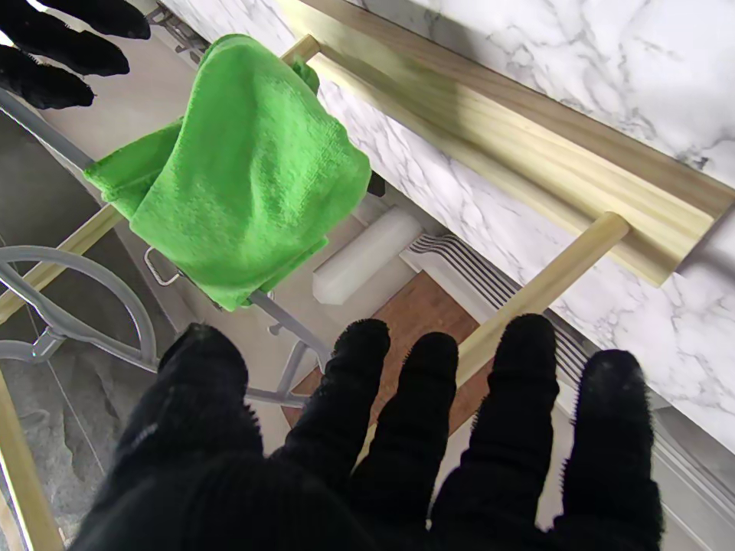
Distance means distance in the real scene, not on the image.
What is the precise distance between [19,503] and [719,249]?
0.40 m

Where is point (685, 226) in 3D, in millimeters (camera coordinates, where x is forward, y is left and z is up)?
(177, -135, 21)

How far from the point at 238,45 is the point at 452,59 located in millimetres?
120

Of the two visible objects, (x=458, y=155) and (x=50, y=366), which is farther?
(x=50, y=366)

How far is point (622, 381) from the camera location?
0.366 feet

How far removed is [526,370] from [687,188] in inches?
4.59

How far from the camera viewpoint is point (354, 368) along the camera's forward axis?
0.12m

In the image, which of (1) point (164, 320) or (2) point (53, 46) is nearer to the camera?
(2) point (53, 46)

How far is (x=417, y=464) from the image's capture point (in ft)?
0.35

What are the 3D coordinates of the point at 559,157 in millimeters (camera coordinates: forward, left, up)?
(208, -94, 58)

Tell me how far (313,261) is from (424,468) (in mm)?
463

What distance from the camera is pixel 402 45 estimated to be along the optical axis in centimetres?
25.4

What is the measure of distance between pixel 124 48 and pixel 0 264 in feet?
2.34

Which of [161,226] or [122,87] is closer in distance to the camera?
[161,226]

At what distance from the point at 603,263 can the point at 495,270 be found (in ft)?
0.67

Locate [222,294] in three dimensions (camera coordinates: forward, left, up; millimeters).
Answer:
(293, 102, -14)

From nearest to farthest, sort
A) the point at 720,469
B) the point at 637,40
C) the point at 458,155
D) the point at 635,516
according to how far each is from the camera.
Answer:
the point at 635,516, the point at 637,40, the point at 458,155, the point at 720,469

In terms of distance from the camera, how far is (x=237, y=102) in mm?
249

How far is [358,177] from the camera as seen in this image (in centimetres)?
25.4

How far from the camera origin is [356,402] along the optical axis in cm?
11.4

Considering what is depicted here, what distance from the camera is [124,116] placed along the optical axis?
28.45 inches

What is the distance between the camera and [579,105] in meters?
0.19

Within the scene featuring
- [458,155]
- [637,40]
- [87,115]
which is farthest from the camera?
[87,115]
